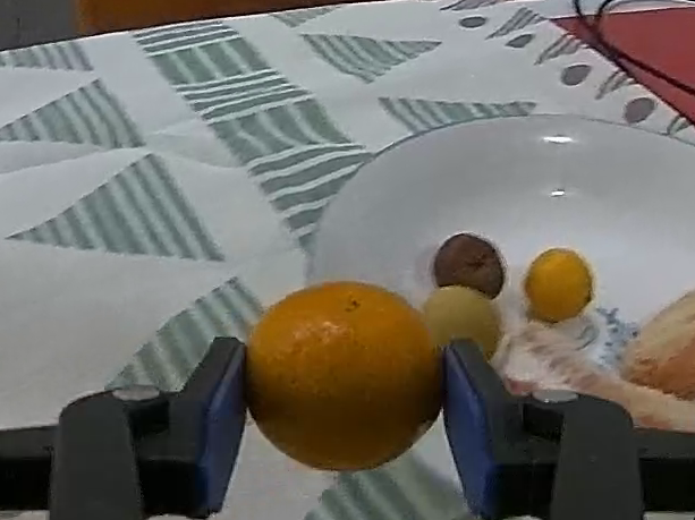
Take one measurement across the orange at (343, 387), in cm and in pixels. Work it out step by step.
True size ≈ 3.3 cm
Endpoints: (343, 282), (343, 470)
Size in pixels = 470 − 282 = 188 px
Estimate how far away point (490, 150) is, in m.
0.323
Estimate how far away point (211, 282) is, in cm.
28.9
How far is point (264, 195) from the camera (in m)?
0.334
